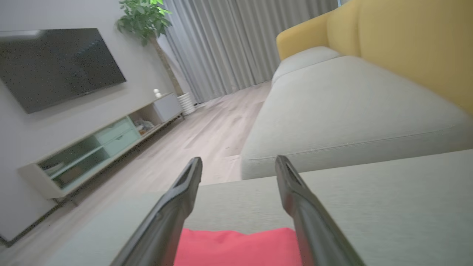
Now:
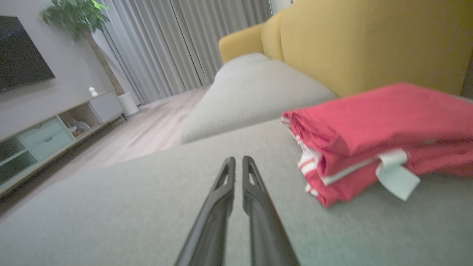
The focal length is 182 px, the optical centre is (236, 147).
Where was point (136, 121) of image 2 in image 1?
[193, 120]
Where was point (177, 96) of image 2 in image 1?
[231, 95]
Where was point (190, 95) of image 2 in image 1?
[244, 94]
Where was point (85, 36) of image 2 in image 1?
[151, 41]
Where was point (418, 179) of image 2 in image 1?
out of view
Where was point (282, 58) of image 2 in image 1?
[358, 53]
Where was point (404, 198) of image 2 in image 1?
out of view
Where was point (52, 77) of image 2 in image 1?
[124, 80]
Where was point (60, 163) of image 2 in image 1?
[128, 157]
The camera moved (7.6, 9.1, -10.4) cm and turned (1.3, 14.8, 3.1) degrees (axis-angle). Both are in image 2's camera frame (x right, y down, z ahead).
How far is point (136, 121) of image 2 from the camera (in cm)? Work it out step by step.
Same point in image 1: (193, 120)
Lens distortion: small
With the camera's turn undone = (193, 120) rotated by (-1.3, -14.8, -3.1) degrees = (138, 126)
Disparity in y = 126 − 121 = 5 px, too small to triangulate
Depth by eye ≈ 263.3 cm
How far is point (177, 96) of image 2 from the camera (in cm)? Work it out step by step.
Same point in image 1: (231, 95)
Lens distortion: small
With the camera's turn undone = (231, 95) rotated by (-1.3, -14.8, -3.1) degrees = (180, 99)
Disparity in x = 180 − 177 = 3 px, too small to triangulate
Depth by eye ≈ 347.6 cm
